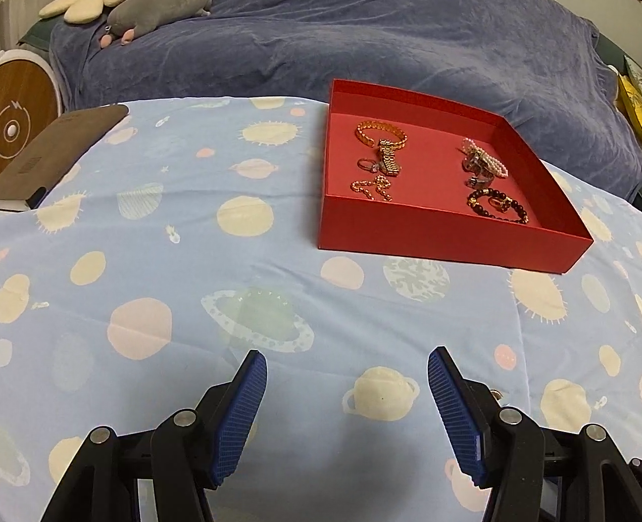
Question: Checking: how far is the spot at (583, 235) from my camera right now? Use a full sentence.
Answer: In this image, the depth of the spot at (583, 235) is roughly 21 centimeters.

Question: Could you estimate how much farther the spot at (178, 275) is from the camera than the spot at (478, 377)? Use a full sentence.
Answer: The extra depth of the spot at (178, 275) over the spot at (478, 377) is 3 centimeters.

Question: Work out how far the spot at (150, 176) is from the camera's viewpoint. Use a full sentence.
Answer: Measured from the camera, the spot at (150, 176) is 26 centimeters away.

Question: camera to the spot at (165, 149) distance pls
Use a full sentence.
Answer: Looking through the camera, the spot at (165, 149) is about 29 centimeters away.

